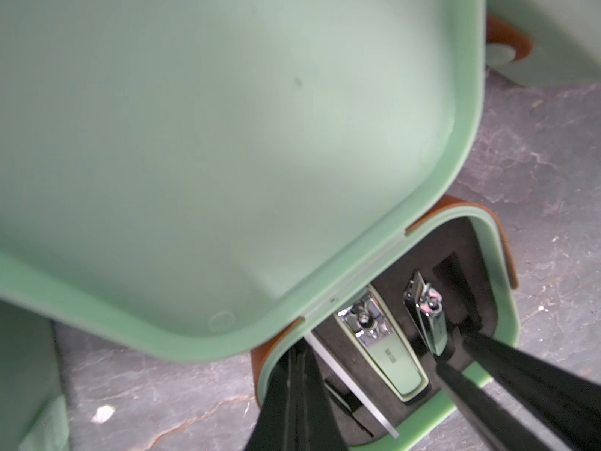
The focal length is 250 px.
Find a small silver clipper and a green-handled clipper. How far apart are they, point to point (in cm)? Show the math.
Small silver clipper: at (423, 298), depth ≈ 10.9 cm
Green-handled clipper: at (370, 326), depth ≈ 10.4 cm
Difference across the image ≈ 2.6 cm
Depth difference = 10.9 - 10.4 = 0.5 cm
Total distance = √(difference across the image² + depth difference²) = √(2.6² + 0.5²) = 2.6 cm
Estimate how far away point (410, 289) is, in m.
0.11
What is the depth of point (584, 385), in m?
0.08
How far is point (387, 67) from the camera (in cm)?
6.3
